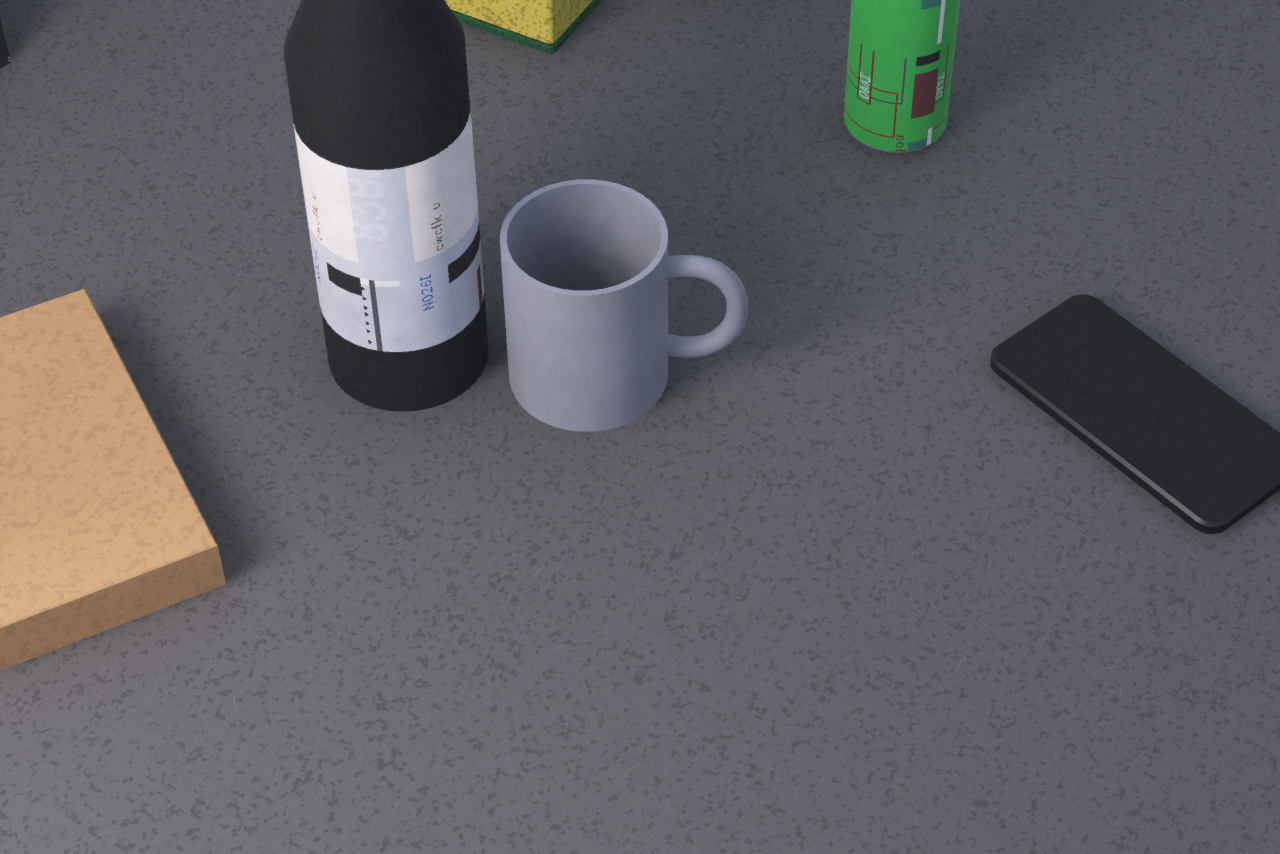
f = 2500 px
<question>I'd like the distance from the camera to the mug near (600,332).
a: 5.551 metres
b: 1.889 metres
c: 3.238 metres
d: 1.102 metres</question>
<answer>d</answer>
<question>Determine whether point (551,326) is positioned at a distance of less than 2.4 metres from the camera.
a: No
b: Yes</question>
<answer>b</answer>
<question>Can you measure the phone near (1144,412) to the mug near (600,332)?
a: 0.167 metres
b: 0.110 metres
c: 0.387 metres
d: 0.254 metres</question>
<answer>d</answer>
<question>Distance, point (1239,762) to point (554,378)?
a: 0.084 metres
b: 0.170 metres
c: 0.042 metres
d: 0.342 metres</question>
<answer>d</answer>
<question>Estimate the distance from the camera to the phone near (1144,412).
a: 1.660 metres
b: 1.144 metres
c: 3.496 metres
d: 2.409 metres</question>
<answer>b</answer>
